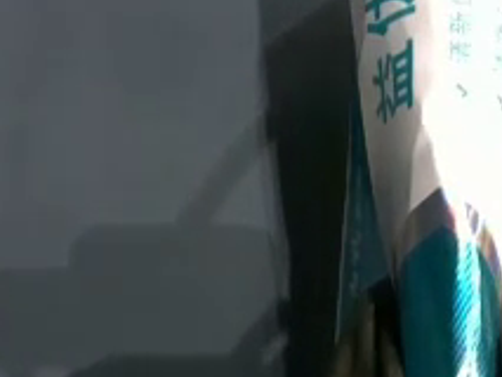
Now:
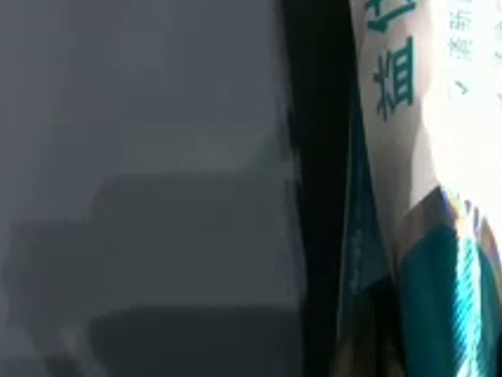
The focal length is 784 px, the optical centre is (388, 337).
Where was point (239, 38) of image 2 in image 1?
[168, 102]
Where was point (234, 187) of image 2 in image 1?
[167, 240]
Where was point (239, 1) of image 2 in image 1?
[167, 67]
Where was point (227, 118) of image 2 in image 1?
[159, 177]
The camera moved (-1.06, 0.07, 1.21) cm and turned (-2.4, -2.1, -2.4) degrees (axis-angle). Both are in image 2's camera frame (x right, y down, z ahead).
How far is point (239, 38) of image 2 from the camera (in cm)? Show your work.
Match in image 1: (168, 102)
Lens distortion: small
Corrected for the turn = (168, 102) rotated by (2.4, 2.1, 2.4) degrees = (207, 60)
Parallax in x = 207 - 239 = -32 px
Pixels from centre = 207 - 388 = -181 px
Depth = (focal length × move right - pixels from centre × move ahead) / parallax = (784 × (-1.06) - (-181) × 1.21) / (-32) = (-831.04 - (-219.01)) / (-32) = -612.03 / (-32) = 19.1 cm
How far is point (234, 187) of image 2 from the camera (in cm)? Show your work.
Match in image 1: (167, 240)
Lens distortion: small
Corrected for the turn = (167, 240) rotated by (2.4, 2.1, 2.4) degrees = (201, 199)
Parallax in x = 201 - 234 = -33 px
Pixels from centre = 201 - 388 = -187 px
Depth = (focal length × move right - pixels from centre × move ahead) / parallax = (784 × (-1.06) - (-187) × 1.21) / (-33) = (-831.04 - (-226.27)) / (-33) = -604.77 / (-33) = 18.3 cm
